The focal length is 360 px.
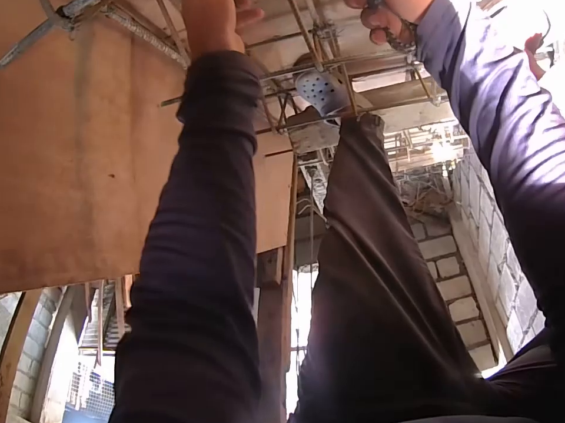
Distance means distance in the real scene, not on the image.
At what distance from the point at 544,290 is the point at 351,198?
462mm

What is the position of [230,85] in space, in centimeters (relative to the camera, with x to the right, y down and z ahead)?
(-5.0, -11.1, 30.9)

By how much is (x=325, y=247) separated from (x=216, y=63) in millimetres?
380

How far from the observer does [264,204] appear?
1.212 meters

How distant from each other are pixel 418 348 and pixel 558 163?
0.992 feet

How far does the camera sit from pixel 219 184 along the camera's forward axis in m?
0.292

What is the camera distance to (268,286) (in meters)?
1.031

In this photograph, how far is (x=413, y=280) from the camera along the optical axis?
1.648 ft

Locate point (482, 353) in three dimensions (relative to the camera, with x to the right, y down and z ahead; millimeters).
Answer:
(1219, 958, 1923)

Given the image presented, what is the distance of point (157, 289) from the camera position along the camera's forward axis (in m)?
0.260

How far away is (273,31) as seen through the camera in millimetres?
665

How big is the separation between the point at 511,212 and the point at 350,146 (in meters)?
0.572

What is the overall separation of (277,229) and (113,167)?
746mm

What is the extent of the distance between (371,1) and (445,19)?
0.269 ft

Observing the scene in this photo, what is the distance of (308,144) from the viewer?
41.07 inches

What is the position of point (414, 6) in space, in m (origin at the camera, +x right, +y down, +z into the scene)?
(0.104, -0.170, 0.249)

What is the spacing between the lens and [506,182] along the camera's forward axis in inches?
9.56

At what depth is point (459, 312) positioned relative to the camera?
7.671 feet
